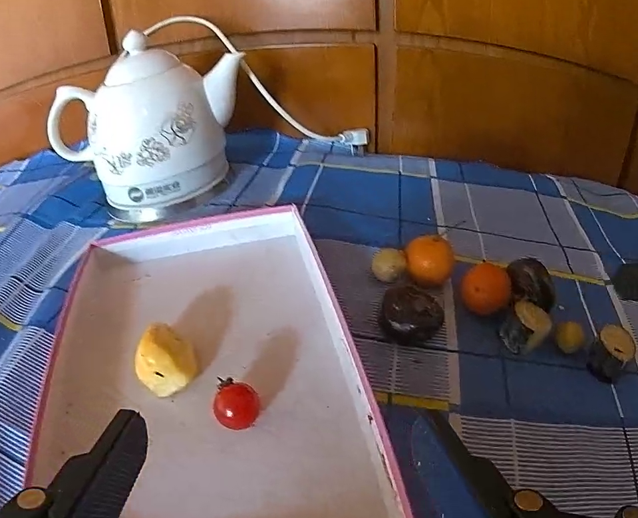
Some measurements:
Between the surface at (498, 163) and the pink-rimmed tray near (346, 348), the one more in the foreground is the pink-rimmed tray near (346, 348).
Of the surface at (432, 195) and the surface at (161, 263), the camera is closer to the surface at (161, 263).
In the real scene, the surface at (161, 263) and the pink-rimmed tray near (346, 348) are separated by 19 cm, point to point.
